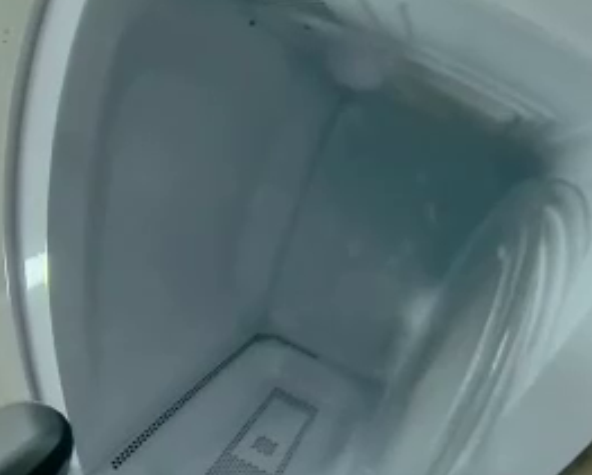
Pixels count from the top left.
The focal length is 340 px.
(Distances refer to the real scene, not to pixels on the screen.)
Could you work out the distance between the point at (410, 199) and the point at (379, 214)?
3.4 centimetres
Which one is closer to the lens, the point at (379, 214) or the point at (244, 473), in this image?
The point at (244, 473)
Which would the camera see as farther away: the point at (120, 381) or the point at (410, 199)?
The point at (410, 199)
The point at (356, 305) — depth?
35.9 centimetres
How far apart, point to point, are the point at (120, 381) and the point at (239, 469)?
12.4 centimetres
